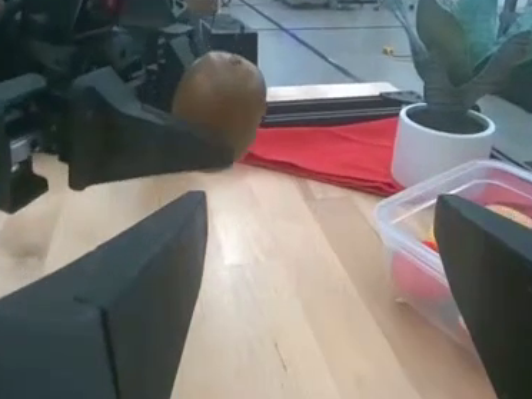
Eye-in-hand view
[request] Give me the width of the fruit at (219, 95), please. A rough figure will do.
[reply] around 5cm
